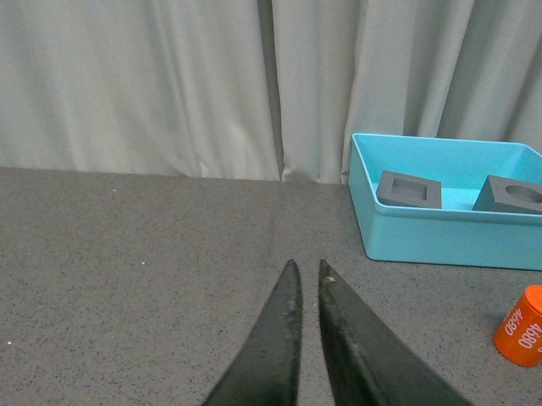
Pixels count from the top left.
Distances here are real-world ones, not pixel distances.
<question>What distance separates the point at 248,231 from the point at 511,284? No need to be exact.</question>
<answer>15 inches.</answer>
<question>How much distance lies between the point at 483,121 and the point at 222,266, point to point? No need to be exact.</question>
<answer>21 inches.</answer>
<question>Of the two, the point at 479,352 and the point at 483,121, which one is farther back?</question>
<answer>The point at 483,121.</answer>
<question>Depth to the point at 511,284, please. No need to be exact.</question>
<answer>18 inches.</answer>
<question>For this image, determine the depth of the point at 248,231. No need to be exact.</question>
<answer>21 inches.</answer>
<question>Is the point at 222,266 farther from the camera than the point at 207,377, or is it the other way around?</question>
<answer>The point at 222,266.</answer>
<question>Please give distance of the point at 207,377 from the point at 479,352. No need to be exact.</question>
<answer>12 inches.</answer>
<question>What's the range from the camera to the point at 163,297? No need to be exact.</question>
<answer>17 inches.</answer>
